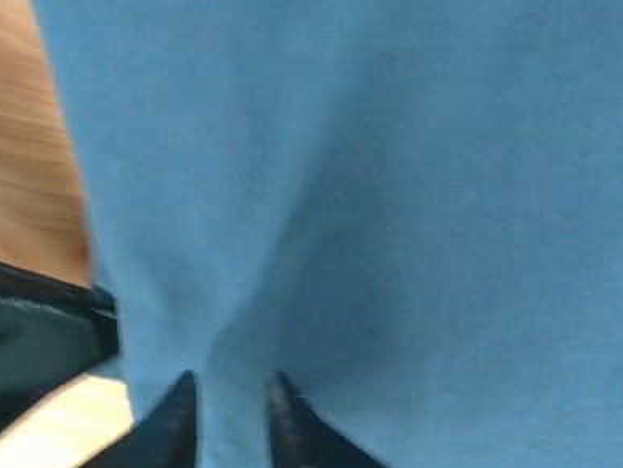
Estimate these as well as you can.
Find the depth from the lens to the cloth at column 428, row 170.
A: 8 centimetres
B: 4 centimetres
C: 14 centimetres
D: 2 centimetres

C

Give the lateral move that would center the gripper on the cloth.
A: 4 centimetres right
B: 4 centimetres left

A

